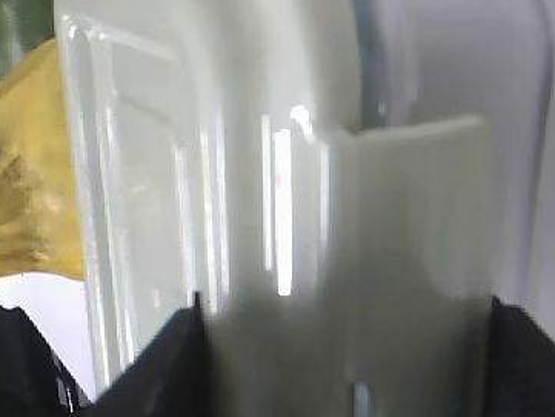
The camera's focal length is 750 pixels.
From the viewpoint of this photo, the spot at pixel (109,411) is 3in away.
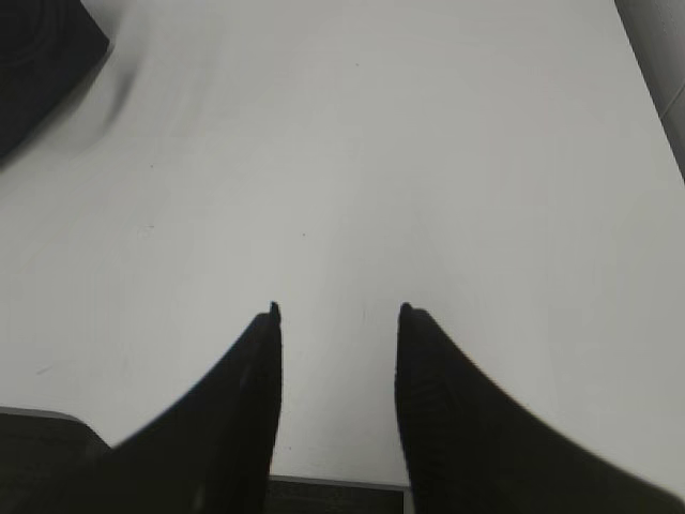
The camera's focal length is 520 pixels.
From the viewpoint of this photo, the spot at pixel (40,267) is 15in away.
